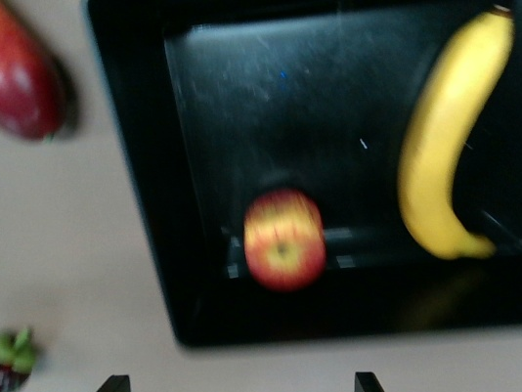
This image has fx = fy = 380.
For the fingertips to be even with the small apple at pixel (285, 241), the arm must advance 124 mm.
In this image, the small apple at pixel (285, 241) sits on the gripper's right.
